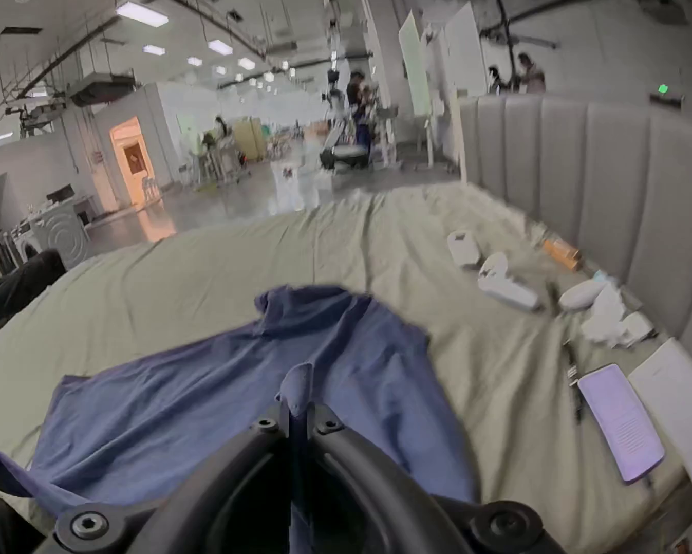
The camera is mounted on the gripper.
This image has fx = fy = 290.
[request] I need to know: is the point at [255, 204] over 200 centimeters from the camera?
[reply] yes
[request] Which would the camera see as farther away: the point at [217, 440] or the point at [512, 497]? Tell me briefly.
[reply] Farther: the point at [217, 440]
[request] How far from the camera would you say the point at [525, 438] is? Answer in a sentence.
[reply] The camera is 26.3 centimeters from the point at [525, 438].
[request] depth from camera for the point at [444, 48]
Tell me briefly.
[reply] 258.3 centimeters, roughly.
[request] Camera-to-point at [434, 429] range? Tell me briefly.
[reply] Maybe 29.8 centimeters.
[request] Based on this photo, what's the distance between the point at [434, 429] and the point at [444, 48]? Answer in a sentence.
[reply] They're about 375.6 centimeters apart.
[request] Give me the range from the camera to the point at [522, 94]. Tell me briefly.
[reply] About 59.5 centimeters from the camera.
